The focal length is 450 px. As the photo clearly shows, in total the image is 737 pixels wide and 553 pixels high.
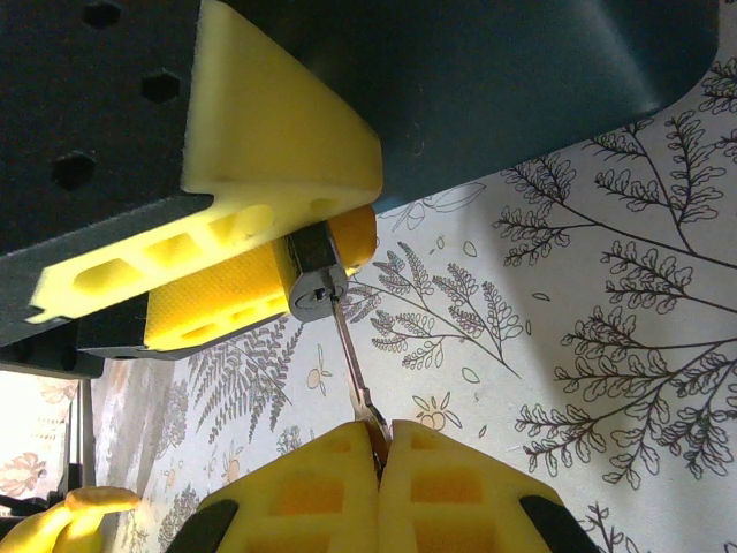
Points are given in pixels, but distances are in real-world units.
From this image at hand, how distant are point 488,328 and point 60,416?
2.418ft

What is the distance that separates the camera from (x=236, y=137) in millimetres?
67

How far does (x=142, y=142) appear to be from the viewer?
0.06m

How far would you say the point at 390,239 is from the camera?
165 millimetres

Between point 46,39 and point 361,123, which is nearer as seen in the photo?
point 46,39

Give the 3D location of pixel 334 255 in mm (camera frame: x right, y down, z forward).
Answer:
(-7, -4, 86)

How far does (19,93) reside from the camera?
2.52 inches

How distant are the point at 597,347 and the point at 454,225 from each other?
0.06 metres

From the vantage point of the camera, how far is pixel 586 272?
0.335 feet

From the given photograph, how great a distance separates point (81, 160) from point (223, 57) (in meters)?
0.03

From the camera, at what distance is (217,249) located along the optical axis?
0.252 feet

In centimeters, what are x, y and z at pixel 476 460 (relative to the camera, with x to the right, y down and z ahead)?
(1.7, 3.0, 7.4)

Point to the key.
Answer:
(349,361)

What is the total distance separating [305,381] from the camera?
0.18 metres

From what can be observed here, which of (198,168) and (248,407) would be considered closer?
(198,168)

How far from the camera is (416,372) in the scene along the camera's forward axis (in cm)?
13.3

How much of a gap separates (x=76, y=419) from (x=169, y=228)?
62.8 centimetres
